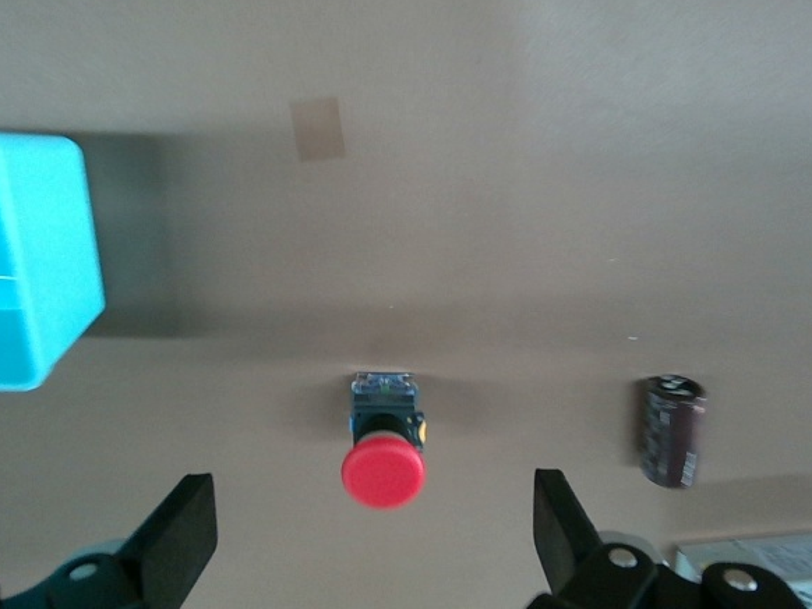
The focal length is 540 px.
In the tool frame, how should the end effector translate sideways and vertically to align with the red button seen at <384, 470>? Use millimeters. left: 2 mm, down: 32 mm
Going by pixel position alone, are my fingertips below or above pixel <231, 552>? above
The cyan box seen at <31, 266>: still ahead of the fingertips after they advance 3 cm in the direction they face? yep
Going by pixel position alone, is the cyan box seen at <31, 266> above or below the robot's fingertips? above
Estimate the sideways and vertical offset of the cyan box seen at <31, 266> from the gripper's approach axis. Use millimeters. left: 146 mm, up: 63 mm
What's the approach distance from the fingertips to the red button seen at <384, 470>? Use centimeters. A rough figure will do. 8 cm
